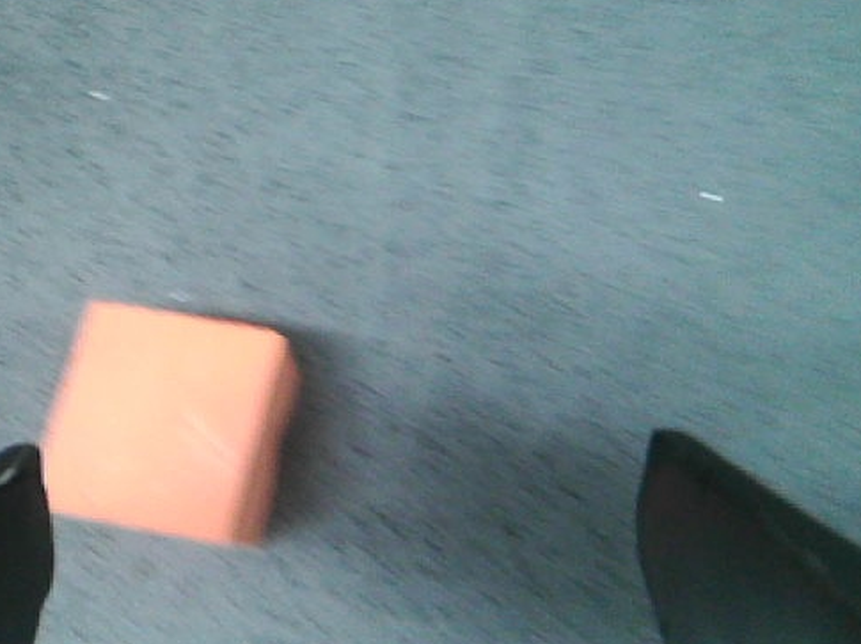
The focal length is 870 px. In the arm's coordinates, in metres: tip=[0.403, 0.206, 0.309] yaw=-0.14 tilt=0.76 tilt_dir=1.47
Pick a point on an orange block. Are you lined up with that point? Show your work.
Orange block: pixel (173, 408)
Where the gripper would land, going straight down: (388, 586)
Gap right in the picture ~ -0.059 m
Gap up in the picture ~ 0.045 m
Picture right, in the arm's axes = (cos(yaw), sin(yaw)) = (cos(-0.14), sin(-0.14)) = (0.990, -0.140)
Picture up, in the arm's axes = (-sin(yaw), cos(yaw)) = (0.140, 0.990)
Move = gap right * picture right + gap up * picture up = -0.059 * (0.990, -0.140) + 0.045 * (0.140, 0.990) = (-0.052, 0.053) m
New position = tip + move = (0.403, 0.206) + (-0.052, 0.053) = (0.351, 0.259) m
Length of the move = sqrt((-0.052)**2 + 0.053**2) = 0.074 m
Lined up (within 0.02 m)? 0.074 >= 0.02, so no
